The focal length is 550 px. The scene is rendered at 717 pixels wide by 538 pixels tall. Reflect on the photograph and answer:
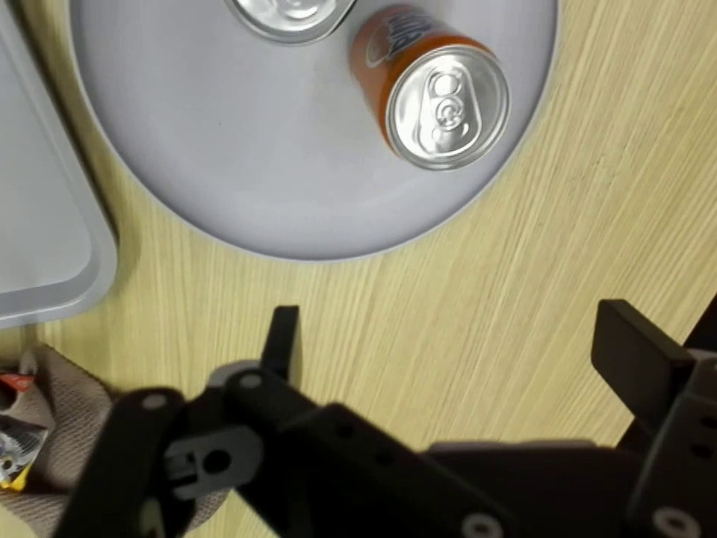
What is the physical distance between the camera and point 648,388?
133 millimetres

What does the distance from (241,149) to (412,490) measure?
0.956ft

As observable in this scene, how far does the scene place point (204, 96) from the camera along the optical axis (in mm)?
315

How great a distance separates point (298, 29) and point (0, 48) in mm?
192

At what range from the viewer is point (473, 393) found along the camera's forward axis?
48.4cm

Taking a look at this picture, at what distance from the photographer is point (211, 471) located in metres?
0.104

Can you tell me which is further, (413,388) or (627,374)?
(413,388)

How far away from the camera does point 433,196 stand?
363 millimetres

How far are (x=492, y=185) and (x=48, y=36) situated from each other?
0.921ft

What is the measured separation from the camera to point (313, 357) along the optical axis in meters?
0.441

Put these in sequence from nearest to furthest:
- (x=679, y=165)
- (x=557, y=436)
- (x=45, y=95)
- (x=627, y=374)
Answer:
(x=627, y=374), (x=45, y=95), (x=679, y=165), (x=557, y=436)

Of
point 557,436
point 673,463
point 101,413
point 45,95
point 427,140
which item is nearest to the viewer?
point 673,463

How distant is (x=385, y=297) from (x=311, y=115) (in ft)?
0.498

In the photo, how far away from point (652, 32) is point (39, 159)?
0.375 meters

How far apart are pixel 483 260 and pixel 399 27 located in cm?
20.0

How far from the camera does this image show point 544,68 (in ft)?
1.050

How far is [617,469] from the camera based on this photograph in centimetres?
8.9

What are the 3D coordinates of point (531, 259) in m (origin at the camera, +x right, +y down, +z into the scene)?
(0.129, -0.007, 0.411)

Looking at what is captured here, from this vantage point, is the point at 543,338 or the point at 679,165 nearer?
the point at 679,165

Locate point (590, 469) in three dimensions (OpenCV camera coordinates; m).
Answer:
(0.037, 0.032, 0.089)

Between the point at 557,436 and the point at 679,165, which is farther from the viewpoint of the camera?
the point at 557,436

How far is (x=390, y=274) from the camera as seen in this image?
403 mm

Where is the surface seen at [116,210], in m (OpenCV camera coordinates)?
(-0.158, -0.038, 0.351)
